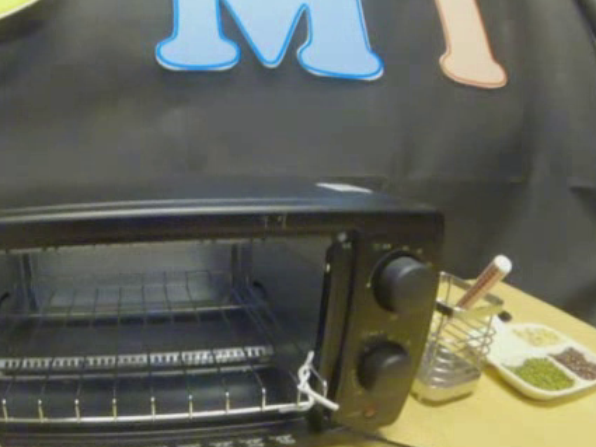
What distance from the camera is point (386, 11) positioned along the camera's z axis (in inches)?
27.35

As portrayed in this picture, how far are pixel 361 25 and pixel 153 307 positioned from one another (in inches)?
23.21

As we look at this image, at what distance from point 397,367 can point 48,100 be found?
1.735 ft

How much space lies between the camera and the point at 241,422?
28.5 cm

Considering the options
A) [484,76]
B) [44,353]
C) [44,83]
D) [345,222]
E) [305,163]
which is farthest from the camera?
[484,76]

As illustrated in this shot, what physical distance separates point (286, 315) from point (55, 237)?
0.653 feet

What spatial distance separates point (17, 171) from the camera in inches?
19.47

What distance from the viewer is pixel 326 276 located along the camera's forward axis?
0.281 meters

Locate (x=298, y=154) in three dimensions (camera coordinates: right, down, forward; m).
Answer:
(0.004, -0.112, 0.648)

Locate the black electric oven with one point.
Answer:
(161,313)

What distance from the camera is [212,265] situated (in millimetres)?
500

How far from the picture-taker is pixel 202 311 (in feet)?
1.470

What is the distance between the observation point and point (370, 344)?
0.289m

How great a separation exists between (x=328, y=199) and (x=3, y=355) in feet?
0.976

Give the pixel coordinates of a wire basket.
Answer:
[456, 334]

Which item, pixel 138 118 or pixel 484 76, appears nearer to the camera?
pixel 138 118

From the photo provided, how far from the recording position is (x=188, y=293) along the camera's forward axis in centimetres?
47.6

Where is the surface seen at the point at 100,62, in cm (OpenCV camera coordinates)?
(-24.0, -25.4, 52.3)

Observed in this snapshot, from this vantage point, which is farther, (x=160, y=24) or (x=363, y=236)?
(x=160, y=24)
